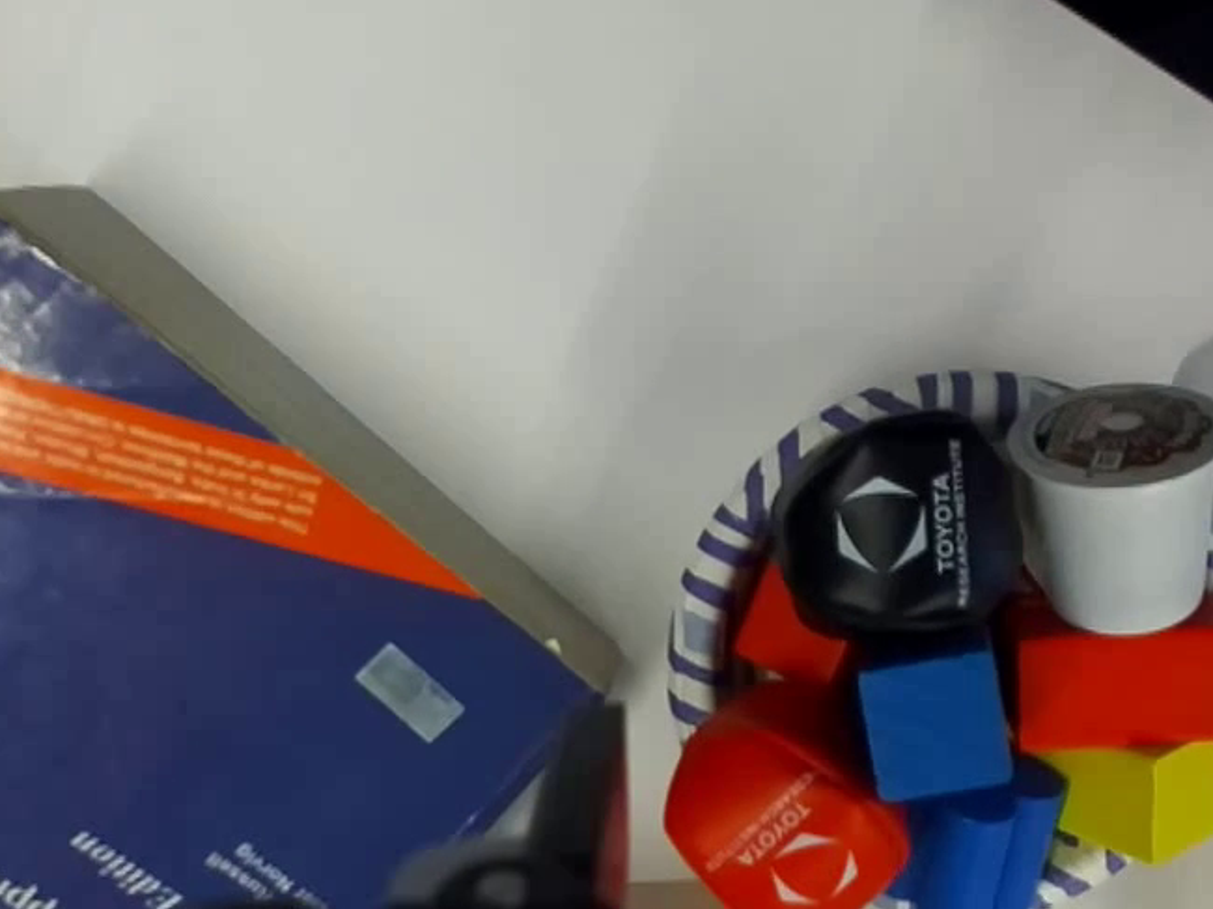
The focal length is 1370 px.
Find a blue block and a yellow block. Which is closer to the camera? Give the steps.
Blue block: at (926, 676), depth ≈ 30.8 cm
Yellow block: at (1143, 794), depth ≈ 34.0 cm
Compare the depths: 30.8 < 34.0
Closer: blue block
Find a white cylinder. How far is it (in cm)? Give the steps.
Pixel: (1118, 448)
Opposite edges: (1120, 385), (1120, 633)
Apparent span = 633 - 385 = 248 px
True span ≈ 6.1 cm
Distance = focal length · true span / apparent span = 1370 · 6.1 / 248 = 33.7 cm
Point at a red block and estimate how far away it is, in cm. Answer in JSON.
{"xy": [1167, 685], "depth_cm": 33.6}
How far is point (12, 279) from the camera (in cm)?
30.4
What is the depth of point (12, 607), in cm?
32.5
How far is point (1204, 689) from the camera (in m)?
0.336
